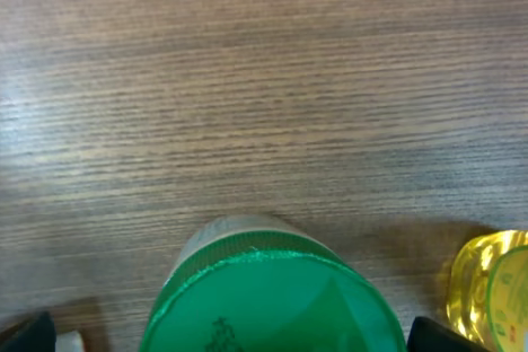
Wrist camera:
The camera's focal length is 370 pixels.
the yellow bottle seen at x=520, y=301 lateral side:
Right.
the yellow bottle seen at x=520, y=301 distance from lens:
13 centimeters.
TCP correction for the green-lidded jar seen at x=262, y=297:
1 centimeter to the right, then 2 centimeters up.
